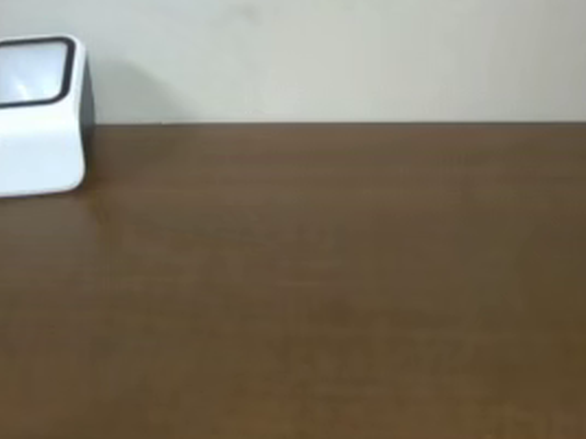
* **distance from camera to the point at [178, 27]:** 59.4 cm.
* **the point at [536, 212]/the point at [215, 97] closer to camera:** The point at [536, 212].
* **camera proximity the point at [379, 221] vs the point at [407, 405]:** The point at [407, 405].
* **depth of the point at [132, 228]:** 48.6 cm.
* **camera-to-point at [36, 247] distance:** 46.7 cm.
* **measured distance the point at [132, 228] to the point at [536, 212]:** 27.5 cm.
